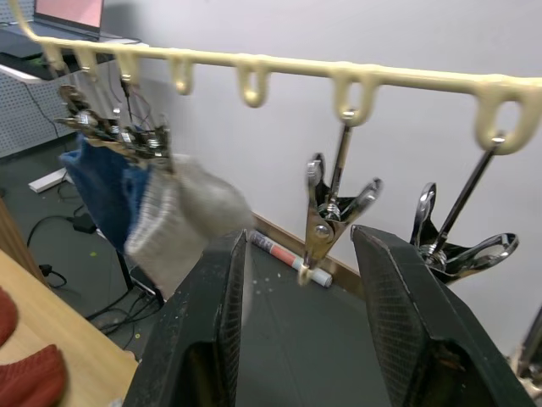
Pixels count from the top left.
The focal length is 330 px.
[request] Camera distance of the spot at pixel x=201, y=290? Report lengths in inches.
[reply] 2.7 inches
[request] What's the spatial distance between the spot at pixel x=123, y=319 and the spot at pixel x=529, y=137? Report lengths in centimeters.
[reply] 108.2 centimeters
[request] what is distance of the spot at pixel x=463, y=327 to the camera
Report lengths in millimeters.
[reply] 61 millimeters
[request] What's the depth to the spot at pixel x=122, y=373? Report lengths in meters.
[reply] 0.275 meters
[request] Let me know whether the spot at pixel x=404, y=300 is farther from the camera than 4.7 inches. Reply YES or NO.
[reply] NO
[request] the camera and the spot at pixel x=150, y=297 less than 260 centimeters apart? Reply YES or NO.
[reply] YES
